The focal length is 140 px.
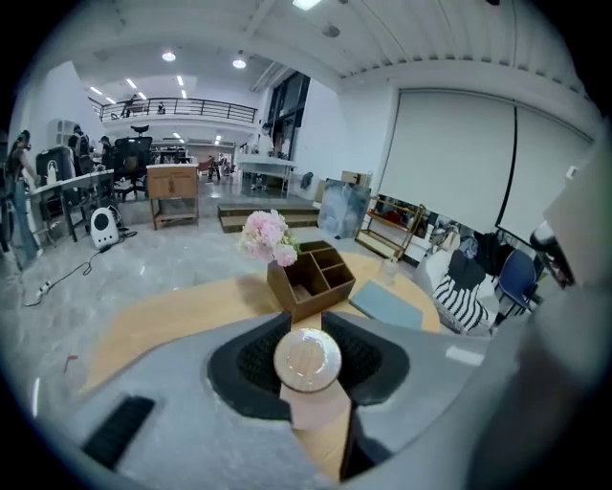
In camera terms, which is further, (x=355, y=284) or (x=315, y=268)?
(x=355, y=284)

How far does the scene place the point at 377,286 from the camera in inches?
17.72

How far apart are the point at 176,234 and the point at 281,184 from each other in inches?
119.52

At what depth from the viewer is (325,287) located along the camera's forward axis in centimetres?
33.7

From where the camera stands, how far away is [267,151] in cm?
287.0

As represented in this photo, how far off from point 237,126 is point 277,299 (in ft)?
25.855

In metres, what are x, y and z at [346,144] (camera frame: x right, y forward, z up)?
(0.738, 2.258, 1.723)

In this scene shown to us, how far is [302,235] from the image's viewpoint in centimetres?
193.8

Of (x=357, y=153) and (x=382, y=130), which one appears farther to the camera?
(x=357, y=153)

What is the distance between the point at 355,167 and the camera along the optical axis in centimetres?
220.4

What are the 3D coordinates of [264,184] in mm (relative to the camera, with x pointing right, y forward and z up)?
(-1055, 3493, 1432)

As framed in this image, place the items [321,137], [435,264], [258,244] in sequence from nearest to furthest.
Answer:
[258,244]
[435,264]
[321,137]

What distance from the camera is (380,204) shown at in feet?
6.990

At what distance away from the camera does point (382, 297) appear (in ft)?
1.333

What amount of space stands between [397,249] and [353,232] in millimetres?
707

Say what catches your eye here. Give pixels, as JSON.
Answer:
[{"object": "small container", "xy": [307, 361]}]

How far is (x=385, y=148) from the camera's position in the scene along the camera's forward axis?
1799 mm

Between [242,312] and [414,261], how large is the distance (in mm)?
2131
